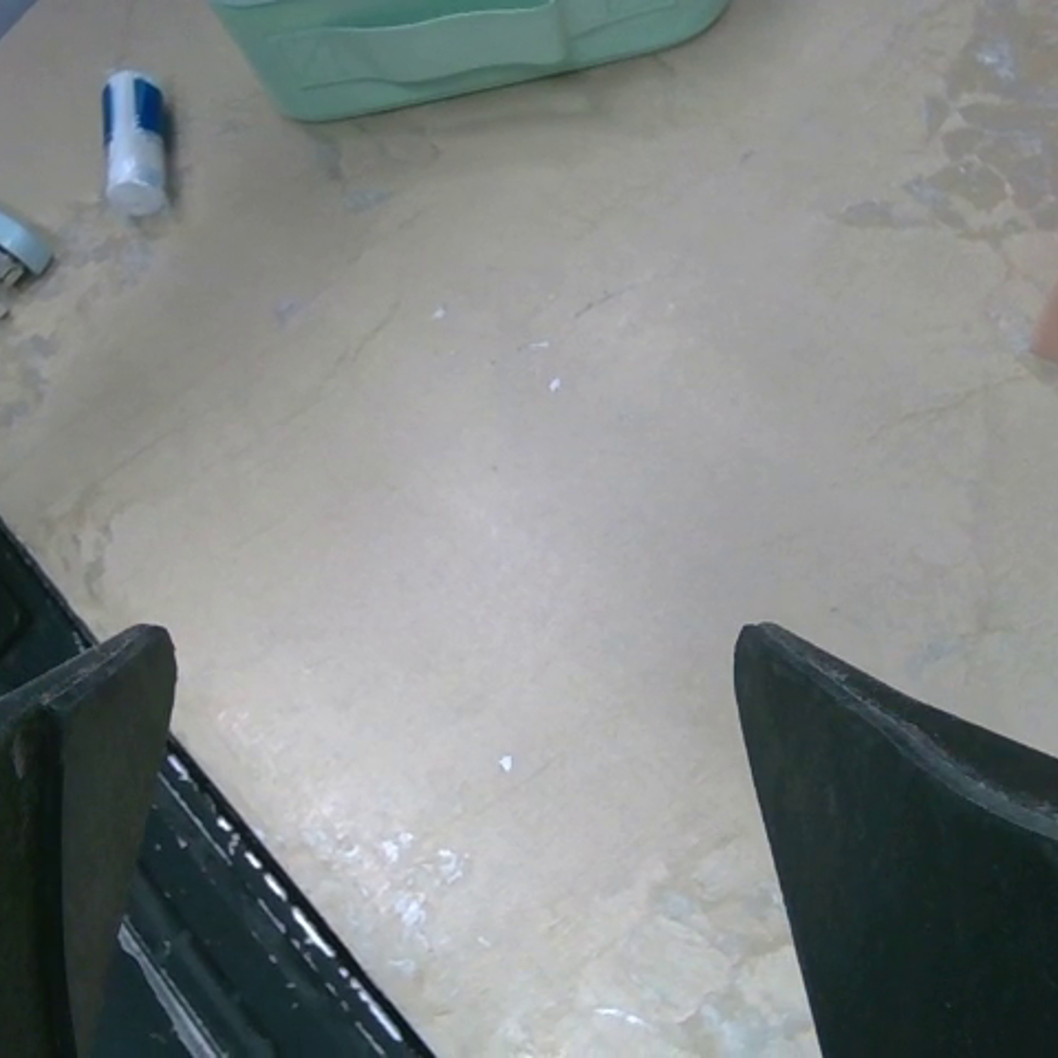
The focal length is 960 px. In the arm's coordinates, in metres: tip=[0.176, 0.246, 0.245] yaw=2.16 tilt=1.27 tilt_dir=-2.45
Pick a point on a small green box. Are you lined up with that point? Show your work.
Small green box: pixel (351, 56)
Where the gripper would land, going straight down: (656, 794)
Gap right in the picture ≈ -0.113 m
Gap up in the picture ≈ 0.347 m
Picture right, in the arm's axes = (cos(yaw), sin(yaw)) = (cos(2.16), sin(2.16)) = (-0.556, 0.831)
Picture up, in the arm's axes = (-sin(yaw), cos(yaw)) = (-0.831, -0.556)
Move = gap right · picture right + gap up · picture up = -0.113 · (-0.556, 0.831) + 0.347 · (-0.831, -0.556) = (-0.226, -0.287) m
Goal = tip + move = (0.176, 0.246) + (-0.226, -0.287) = (-0.050, -0.041) m
Length of the move = √((-0.226)² + (-0.287)²) = 0.365 m
Lined up (within 0.02 m)? 0.365 ≥ 0.02, so no
